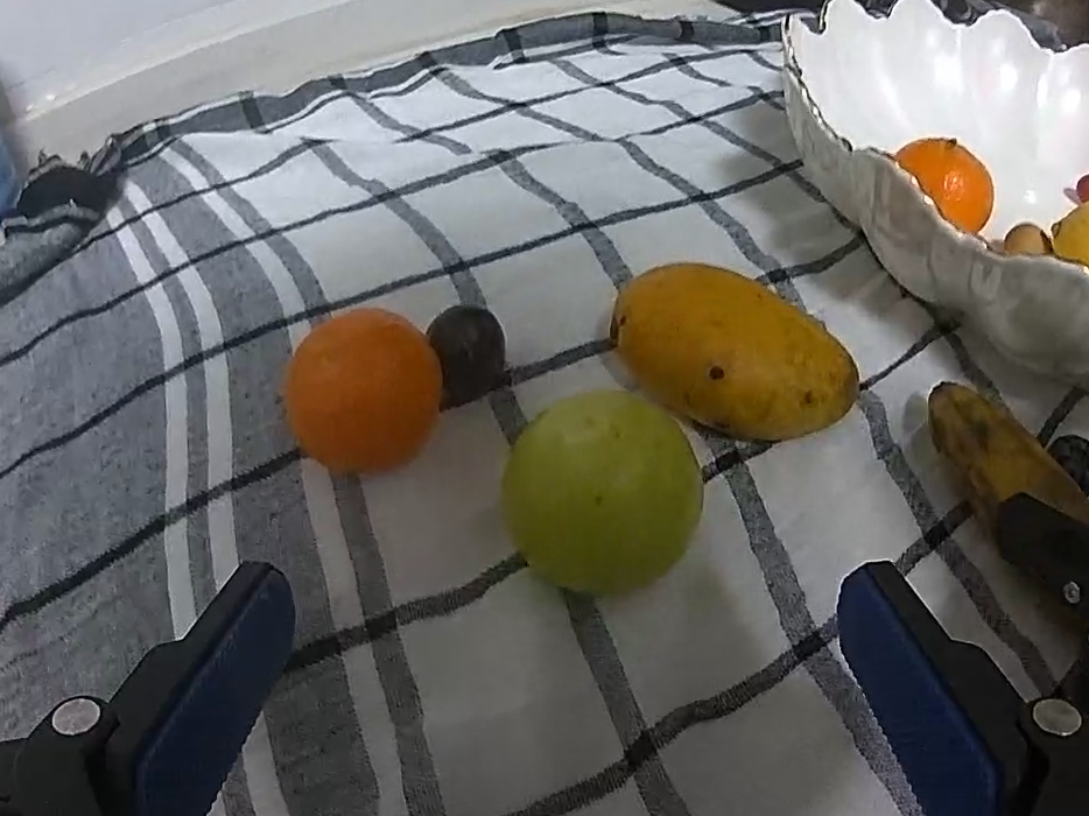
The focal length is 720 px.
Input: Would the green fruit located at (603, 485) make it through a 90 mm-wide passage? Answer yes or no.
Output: Yes.
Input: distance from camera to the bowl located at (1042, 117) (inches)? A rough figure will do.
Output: 13 in.
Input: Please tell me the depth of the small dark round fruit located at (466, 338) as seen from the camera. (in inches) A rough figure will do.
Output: 8 in.
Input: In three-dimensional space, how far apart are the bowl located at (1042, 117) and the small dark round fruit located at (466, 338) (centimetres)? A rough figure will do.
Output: 35 cm.
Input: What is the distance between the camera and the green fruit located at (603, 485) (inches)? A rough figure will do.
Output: 6 in.
